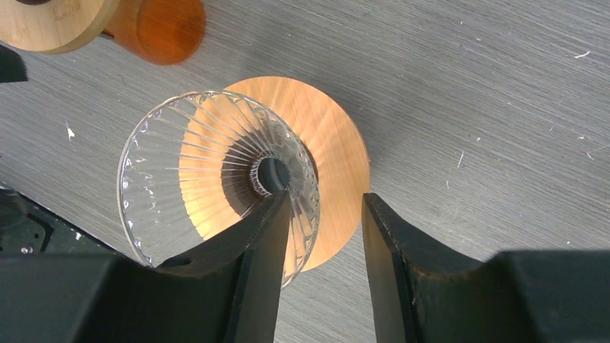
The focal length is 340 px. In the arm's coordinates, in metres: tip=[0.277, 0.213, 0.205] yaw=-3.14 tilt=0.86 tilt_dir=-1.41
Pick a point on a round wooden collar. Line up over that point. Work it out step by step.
Round wooden collar: at (50, 27)
Going straight down, the gripper lands at: (339, 187)
Gap right in the picture: about -0.195 m
Gap up in the picture: about 0.102 m
Picture right, in the arm's axes = (cos(yaw), sin(yaw)) = (cos(-3.14), sin(-3.14)) = (-1.000, -0.002)
Picture up, in the arm's axes = (-sin(yaw), cos(yaw)) = (0.002, -1.000)
Move = gap right * picture right + gap up * picture up = -0.195 * (-1.000, -0.002) + 0.102 * (0.002, -1.000) = (0.195, -0.102) m
Goal = tip + move = (0.277, 0.213) + (0.195, -0.102) = (0.472, 0.111) m
Length of the move = sqrt(0.195^2 + (-0.102)^2) = 0.220 m
Lined up before the move (within 0.02 m)? 0.220 >= 0.02, so no
